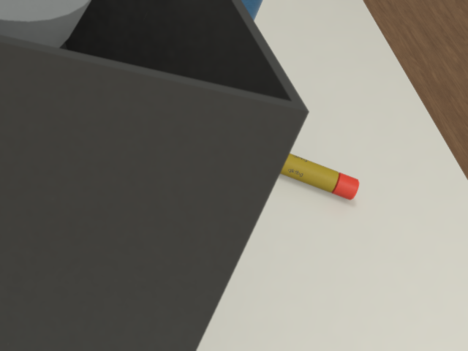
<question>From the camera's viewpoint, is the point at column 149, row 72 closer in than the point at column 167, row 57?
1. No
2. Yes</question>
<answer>2</answer>
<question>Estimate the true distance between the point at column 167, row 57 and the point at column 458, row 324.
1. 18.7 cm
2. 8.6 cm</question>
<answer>1</answer>
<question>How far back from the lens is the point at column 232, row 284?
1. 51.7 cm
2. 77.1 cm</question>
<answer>1</answer>
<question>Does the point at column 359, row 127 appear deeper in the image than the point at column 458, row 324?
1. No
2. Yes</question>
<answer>2</answer>
